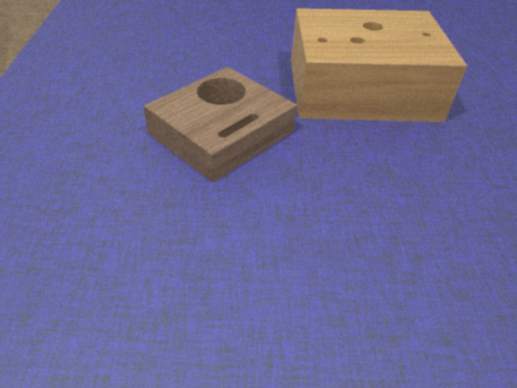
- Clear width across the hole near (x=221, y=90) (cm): 4
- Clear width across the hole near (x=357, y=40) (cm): 1
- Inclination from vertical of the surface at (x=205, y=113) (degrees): 90
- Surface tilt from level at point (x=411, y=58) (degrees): 0
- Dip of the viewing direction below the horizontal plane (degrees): 45
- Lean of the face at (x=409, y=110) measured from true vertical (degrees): 0
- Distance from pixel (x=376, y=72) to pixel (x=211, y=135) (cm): 12
